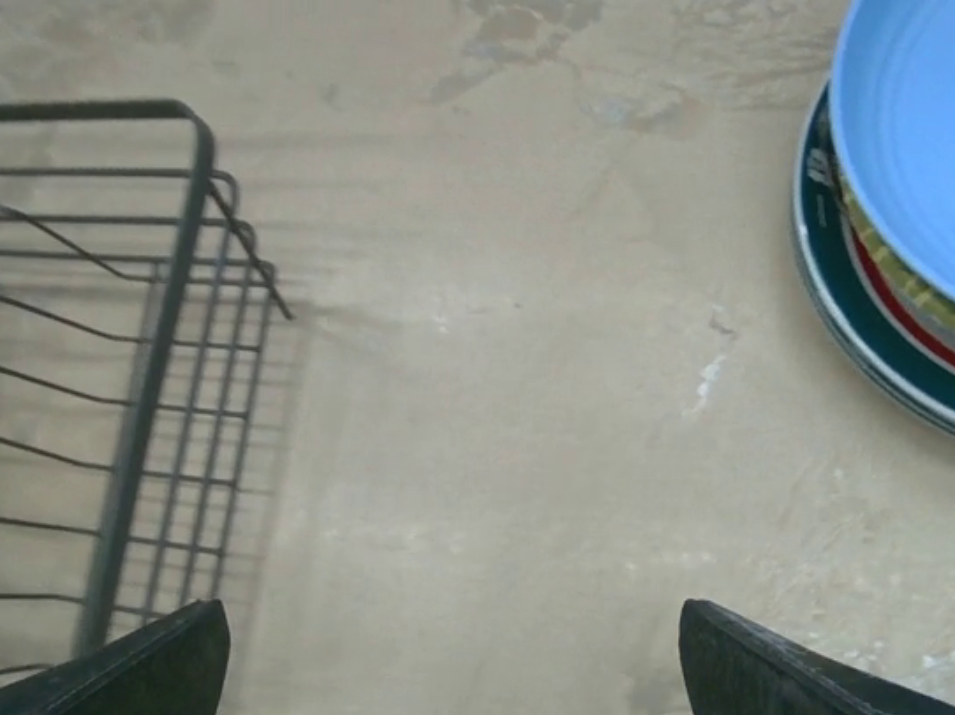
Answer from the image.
Q1. Distance from the jaw tips to the green-rimmed plate located at 920,377 along the approach axis? (in inches) A rough figure will do. Format: JSON
A1. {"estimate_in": 5}

Q2. left or right for the green-rimmed plate located at 920,377
Format: JSON
A2. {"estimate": "right"}

